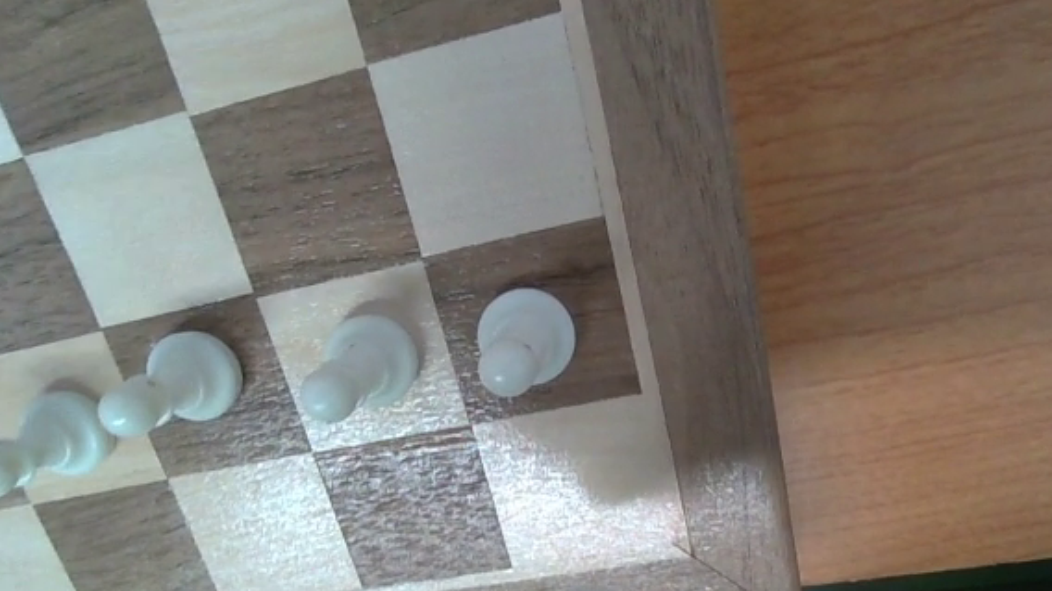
How far away does the white pawn at pixel (193, 377) sit from the point where this was shot, in inches? No need to be exact.
=> 5 inches.
